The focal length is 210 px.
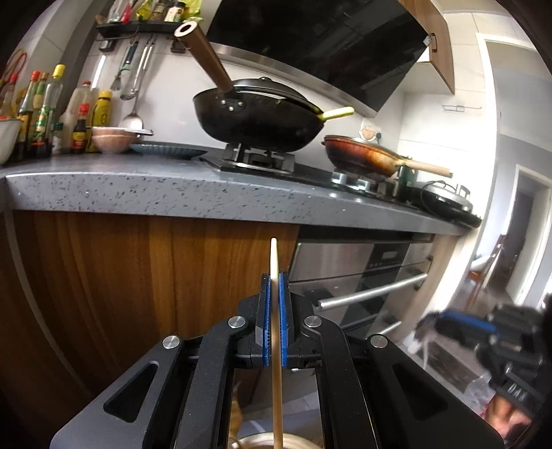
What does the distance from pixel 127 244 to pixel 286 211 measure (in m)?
0.21

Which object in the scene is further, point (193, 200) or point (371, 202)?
point (371, 202)

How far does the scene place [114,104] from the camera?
48.4 centimetres

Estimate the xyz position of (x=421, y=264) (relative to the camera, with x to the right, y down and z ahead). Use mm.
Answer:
(511, 126, 616)

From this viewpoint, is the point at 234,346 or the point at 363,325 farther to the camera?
the point at 363,325

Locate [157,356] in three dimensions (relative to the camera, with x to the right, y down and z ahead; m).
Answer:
(-0.041, 0.045, 0.056)

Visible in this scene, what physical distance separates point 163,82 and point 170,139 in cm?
22.8

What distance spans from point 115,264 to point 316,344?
0.887ft

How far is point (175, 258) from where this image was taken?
0.837ft

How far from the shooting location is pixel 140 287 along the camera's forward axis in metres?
0.24

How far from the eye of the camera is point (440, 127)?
0.85 meters

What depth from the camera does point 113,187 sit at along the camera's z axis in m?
0.17

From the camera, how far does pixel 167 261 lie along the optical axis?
0.25 meters

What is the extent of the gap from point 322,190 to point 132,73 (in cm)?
74.4

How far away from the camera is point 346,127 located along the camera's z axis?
3.120 ft

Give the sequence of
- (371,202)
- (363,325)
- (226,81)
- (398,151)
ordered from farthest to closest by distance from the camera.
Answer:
1. (398,151)
2. (363,325)
3. (371,202)
4. (226,81)

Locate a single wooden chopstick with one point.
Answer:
[276,332]

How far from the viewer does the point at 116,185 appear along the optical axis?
0.17 metres
